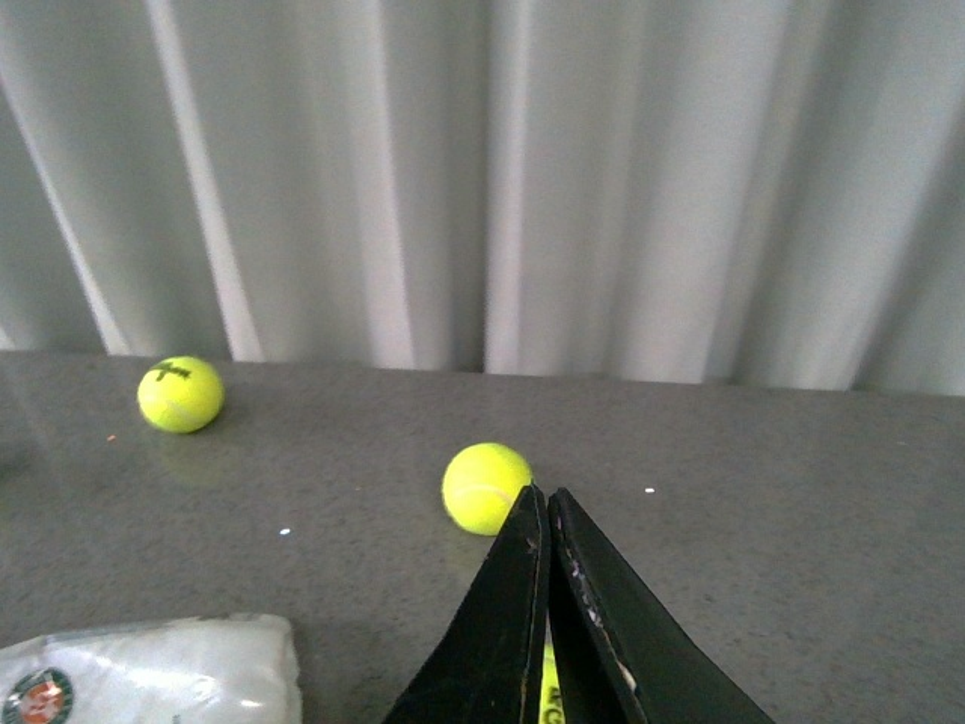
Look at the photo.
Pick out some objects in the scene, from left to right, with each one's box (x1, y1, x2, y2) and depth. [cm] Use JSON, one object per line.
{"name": "clear plastic bag", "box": [0, 614, 302, 724], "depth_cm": 29.7}
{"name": "yellow tennis ball", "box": [137, 356, 225, 433], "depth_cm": 52.0}
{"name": "yellow tennis ball", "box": [442, 442, 532, 535], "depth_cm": 42.2}

